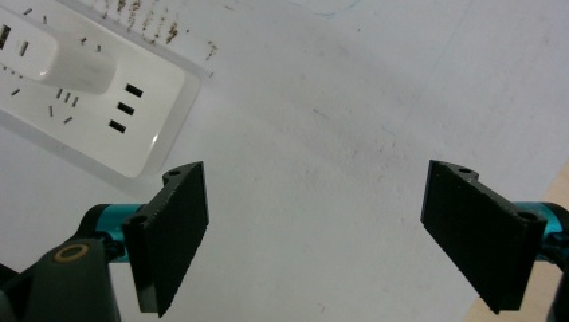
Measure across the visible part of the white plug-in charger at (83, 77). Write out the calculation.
Physical size ≈ 8.4 cm
Opposite edges: (54, 136), (107, 29)
Size in the image = √((107 − 54)² + (136 − 29)²) = 119 px
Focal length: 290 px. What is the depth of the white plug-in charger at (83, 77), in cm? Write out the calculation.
Depth = focal length × physical size / size in the image = 290 × 8.4 / 119 = 20.5 cm
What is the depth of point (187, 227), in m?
0.09
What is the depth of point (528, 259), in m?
0.07
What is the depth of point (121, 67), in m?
0.20
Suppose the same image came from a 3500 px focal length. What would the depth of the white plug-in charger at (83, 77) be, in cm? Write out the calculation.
Depth = focal length × physical size / size in the image = 3500 × 8.4 / 119 = 247.1 cm
